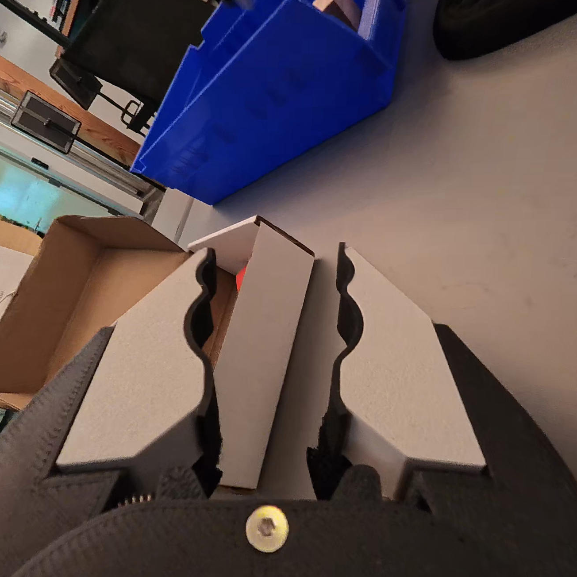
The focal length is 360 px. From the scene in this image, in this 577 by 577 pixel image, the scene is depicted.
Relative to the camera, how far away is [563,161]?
155 millimetres

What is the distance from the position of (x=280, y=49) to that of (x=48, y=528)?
0.850 feet

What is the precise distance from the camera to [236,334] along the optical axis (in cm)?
20.0

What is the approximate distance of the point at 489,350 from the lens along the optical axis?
14.7 cm

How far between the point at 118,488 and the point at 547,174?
0.192 meters

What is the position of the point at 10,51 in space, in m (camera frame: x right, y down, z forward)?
(-3.288, -2.791, 4.046)

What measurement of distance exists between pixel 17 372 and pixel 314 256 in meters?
0.262

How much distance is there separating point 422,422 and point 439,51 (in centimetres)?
26.6

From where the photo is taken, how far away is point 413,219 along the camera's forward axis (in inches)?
7.96

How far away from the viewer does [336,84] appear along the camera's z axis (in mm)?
248

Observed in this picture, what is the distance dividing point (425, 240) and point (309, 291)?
0.084m

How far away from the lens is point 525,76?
187 mm

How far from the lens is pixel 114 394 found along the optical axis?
0.243 ft

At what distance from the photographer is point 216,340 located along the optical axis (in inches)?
11.66

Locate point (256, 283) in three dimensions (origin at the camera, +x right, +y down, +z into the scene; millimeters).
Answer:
(-20, -3, 213)

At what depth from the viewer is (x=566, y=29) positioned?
17.9 cm

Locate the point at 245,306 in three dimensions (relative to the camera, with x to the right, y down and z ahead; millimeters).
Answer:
(-25, 10, 206)
